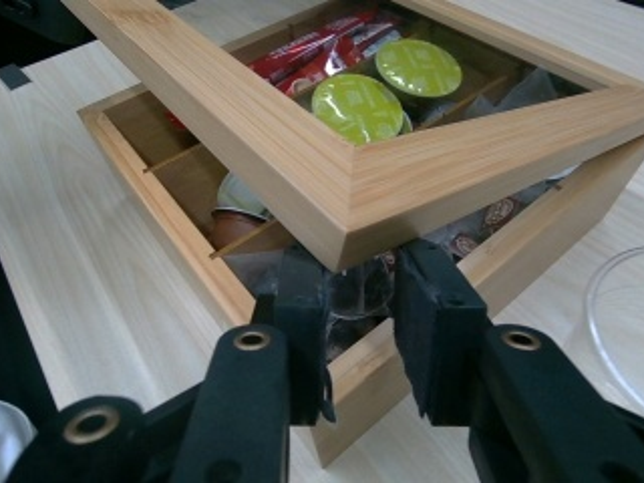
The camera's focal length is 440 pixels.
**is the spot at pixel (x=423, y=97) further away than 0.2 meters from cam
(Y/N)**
Y

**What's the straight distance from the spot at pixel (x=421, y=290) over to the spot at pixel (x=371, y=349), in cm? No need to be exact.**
roughly 8 centimeters

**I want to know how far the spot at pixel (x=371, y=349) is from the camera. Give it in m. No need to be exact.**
roughly 0.15 meters

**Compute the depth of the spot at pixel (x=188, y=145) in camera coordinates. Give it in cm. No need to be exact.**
roughly 30 centimeters

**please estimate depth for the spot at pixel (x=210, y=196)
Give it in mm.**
roughly 251 millimeters

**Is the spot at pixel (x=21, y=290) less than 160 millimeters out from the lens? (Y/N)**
N

